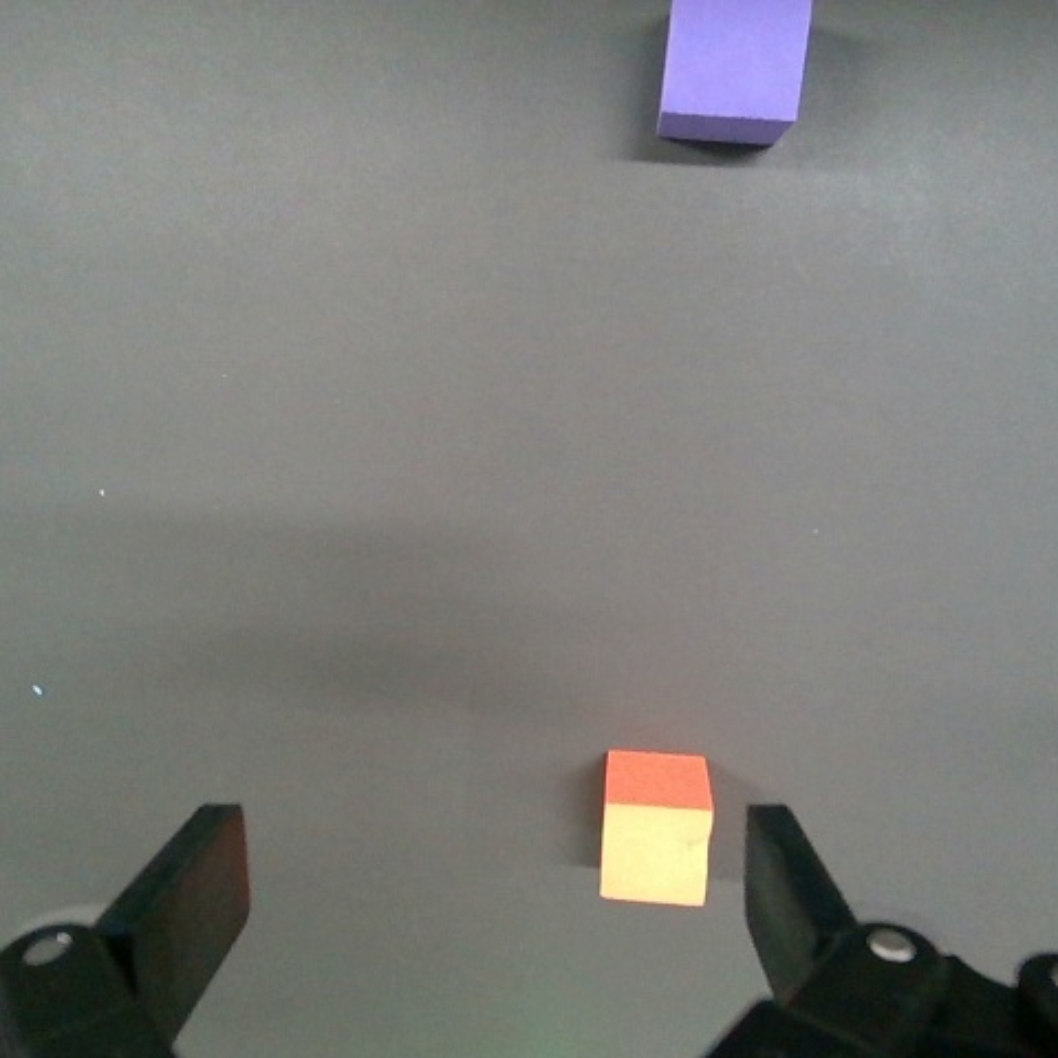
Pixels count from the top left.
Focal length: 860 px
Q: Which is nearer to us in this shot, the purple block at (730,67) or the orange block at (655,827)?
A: It's the purple block.
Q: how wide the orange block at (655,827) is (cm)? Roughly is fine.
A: I'd put it at 6 centimetres.
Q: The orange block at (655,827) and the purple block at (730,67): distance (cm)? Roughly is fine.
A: Best guess: 38 centimetres.
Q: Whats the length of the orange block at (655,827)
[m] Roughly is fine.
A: I'd put the orange block at (655,827) at 0.08 metres.
